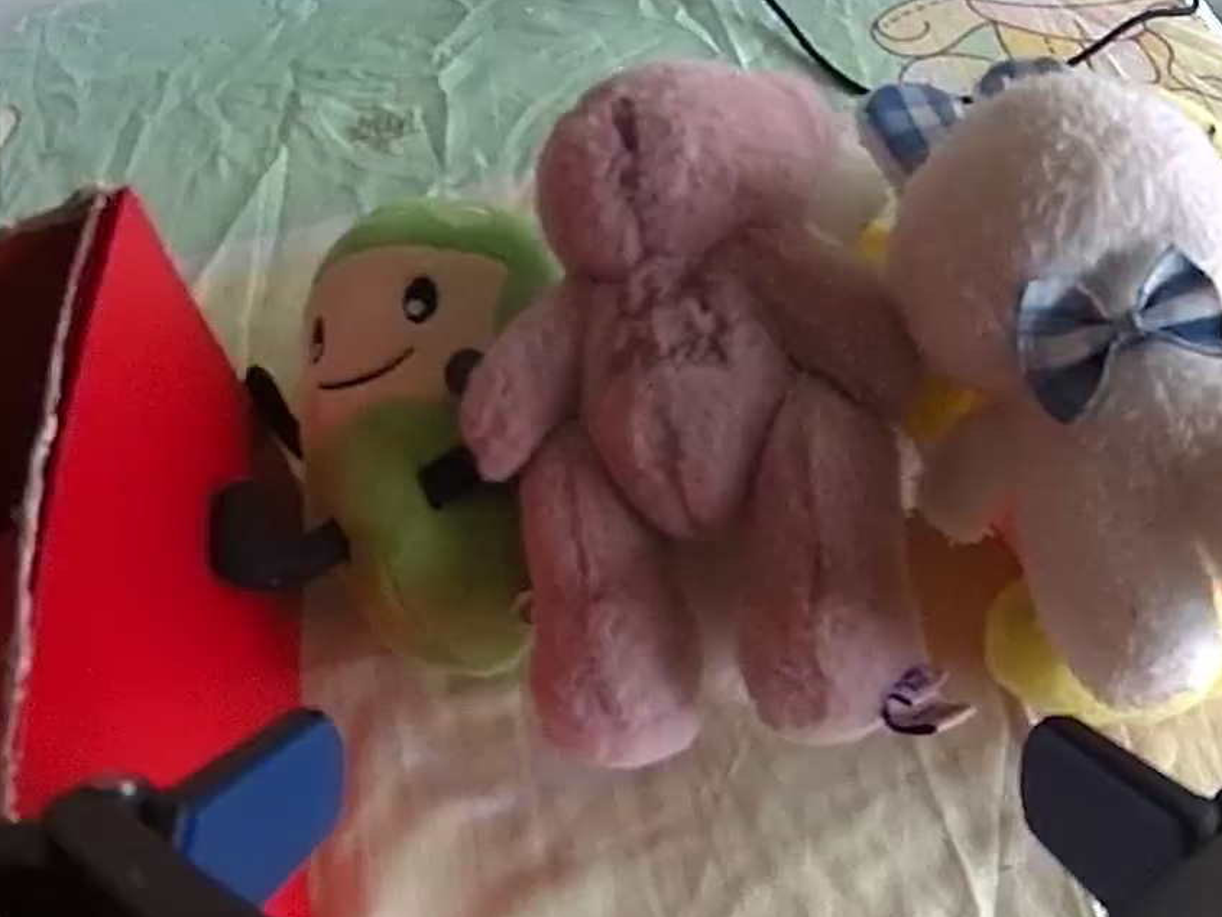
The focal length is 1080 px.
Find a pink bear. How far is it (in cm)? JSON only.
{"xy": [674, 427], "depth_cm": 21.5}
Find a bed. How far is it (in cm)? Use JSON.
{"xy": [689, 890], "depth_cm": 24.6}
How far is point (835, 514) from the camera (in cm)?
21.0
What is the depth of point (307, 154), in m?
0.418
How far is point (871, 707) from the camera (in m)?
0.202
